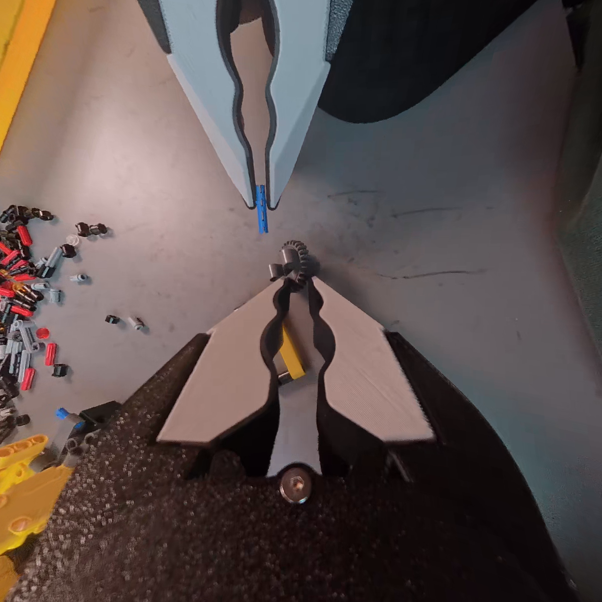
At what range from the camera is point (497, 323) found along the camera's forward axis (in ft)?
0.487

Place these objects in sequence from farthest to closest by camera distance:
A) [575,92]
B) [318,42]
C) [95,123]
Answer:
[95,123], [575,92], [318,42]

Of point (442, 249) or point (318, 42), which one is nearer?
point (318, 42)

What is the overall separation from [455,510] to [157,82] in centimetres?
28.1

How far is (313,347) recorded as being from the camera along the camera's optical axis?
168 mm

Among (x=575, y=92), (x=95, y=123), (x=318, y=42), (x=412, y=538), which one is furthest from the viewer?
(x=95, y=123)

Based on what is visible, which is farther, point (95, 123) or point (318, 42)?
point (95, 123)

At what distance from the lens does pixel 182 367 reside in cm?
8.2

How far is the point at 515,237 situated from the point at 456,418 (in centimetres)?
13.1

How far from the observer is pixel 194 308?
0.607ft

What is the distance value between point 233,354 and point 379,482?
0.176ft

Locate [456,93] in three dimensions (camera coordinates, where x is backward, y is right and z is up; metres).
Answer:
(-0.163, 0.090, 0.119)

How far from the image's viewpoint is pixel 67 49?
0.223 meters

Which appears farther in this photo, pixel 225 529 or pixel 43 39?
pixel 43 39

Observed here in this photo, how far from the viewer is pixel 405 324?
158mm

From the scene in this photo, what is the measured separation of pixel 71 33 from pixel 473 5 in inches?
11.10

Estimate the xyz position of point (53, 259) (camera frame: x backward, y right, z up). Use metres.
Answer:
(-0.204, -0.179, 0.029)

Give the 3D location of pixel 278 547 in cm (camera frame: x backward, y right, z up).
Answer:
(-4.3, -0.4, -4.0)

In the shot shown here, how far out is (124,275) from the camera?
19.7 cm

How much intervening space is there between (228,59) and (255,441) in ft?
0.449

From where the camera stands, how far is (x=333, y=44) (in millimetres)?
111

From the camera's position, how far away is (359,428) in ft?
0.214
